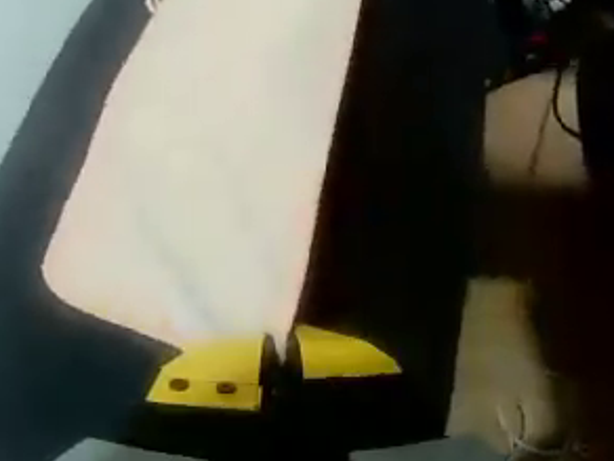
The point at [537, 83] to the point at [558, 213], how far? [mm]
153 mm

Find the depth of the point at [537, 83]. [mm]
455 mm

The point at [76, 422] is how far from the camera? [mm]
293 mm

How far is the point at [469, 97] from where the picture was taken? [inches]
9.4 in

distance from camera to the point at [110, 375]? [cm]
29.4 cm

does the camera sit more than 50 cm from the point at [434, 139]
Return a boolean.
false

